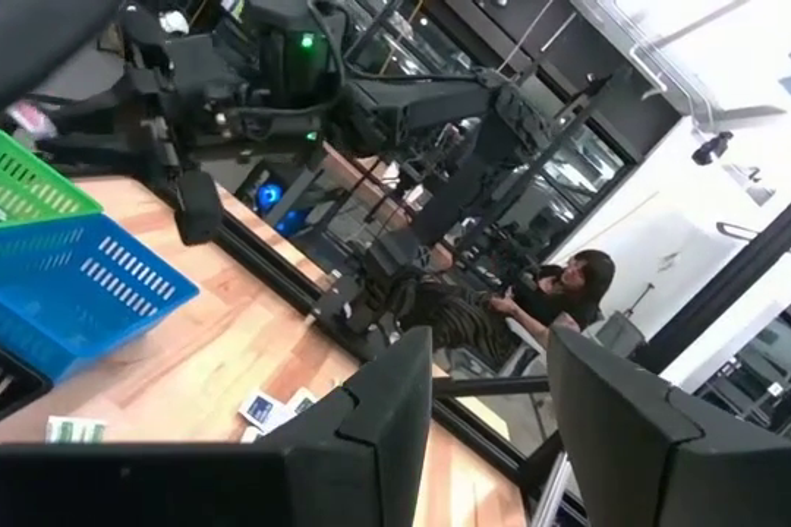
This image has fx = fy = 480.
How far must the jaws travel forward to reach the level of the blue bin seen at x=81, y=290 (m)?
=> I'd say 0.282 metres.
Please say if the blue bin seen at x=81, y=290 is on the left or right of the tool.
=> Should be left.
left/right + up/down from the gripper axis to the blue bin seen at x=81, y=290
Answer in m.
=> You'd move 0.334 metres to the left and 0.103 metres down.
